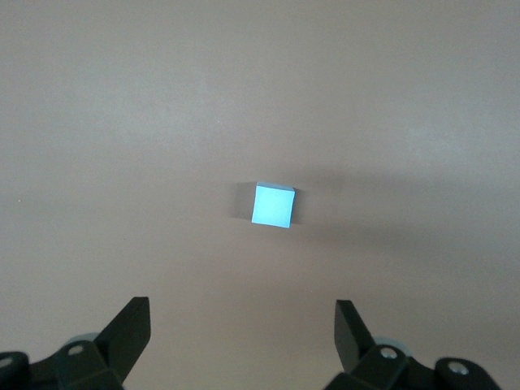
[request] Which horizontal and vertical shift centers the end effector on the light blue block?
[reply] 27mm to the right; 33mm up
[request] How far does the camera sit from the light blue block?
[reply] ~497mm
